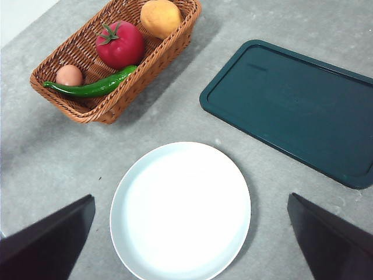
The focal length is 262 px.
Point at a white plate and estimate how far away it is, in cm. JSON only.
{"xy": [180, 210], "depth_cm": 34.8}
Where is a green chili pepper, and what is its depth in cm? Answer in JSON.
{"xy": [91, 87], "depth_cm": 45.1}
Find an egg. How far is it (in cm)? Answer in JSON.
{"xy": [69, 75], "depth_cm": 46.7}
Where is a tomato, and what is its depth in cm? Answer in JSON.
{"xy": [120, 44], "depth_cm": 43.5}
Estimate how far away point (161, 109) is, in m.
0.444
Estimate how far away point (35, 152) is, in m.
0.460
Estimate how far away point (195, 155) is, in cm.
37.5
